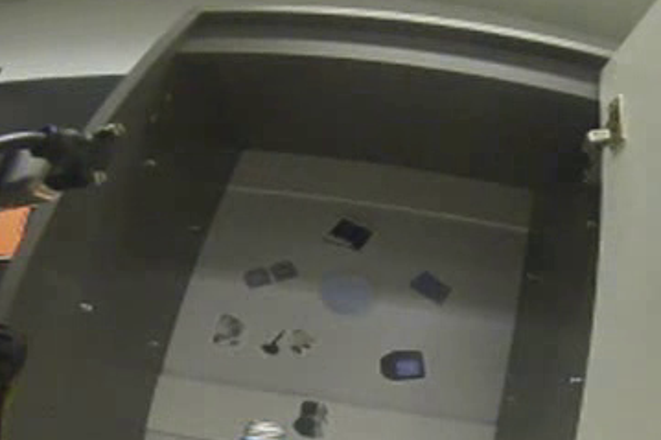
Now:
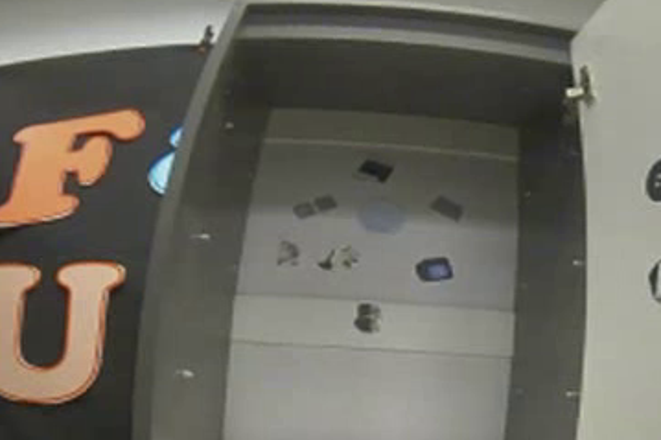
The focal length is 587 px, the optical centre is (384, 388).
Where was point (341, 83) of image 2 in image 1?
[314, 123]
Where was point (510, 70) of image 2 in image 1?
[515, 106]
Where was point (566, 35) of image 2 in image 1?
[592, 61]
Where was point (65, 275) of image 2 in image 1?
hidden
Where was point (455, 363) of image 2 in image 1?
out of view
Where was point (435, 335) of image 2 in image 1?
out of view
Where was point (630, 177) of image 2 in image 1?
out of view
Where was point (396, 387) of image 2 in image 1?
out of view
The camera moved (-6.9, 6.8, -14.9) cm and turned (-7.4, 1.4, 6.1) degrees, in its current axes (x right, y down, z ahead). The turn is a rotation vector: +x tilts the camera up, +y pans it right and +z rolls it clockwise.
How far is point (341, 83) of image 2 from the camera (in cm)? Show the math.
Same point in image 1: (314, 123)
Lens distortion: too large to triangulate
Depth ≈ 66.5 cm
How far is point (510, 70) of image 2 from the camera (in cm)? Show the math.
Same point in image 1: (515, 106)
Lens distortion: too large to triangulate
Depth ≈ 58.8 cm
